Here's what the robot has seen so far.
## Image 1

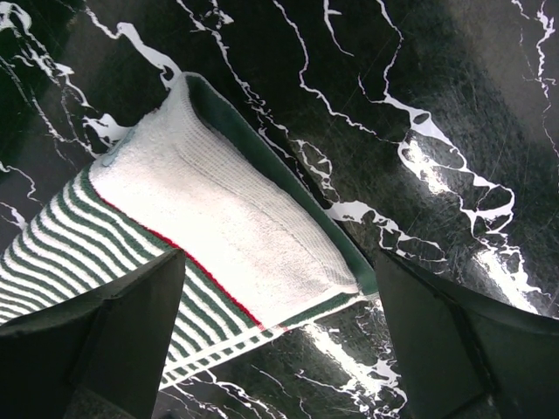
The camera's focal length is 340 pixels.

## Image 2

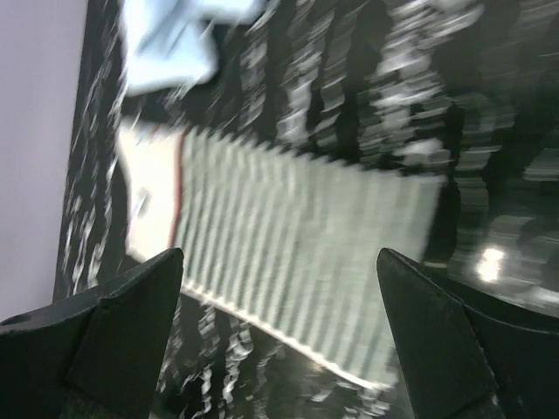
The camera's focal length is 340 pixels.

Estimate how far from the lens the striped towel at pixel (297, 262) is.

14.1 inches

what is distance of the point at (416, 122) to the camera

11.9 inches

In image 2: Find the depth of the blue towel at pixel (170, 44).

16.1 inches

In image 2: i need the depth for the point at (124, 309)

3.7 inches

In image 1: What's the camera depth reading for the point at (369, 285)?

8.7 inches

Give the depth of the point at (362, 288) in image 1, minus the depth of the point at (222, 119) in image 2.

-7.0 inches

